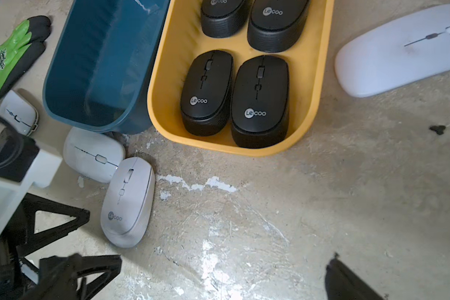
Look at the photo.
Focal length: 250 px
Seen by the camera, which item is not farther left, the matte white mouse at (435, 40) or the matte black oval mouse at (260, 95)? the matte white mouse
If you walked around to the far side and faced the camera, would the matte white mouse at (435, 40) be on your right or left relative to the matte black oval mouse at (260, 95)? left
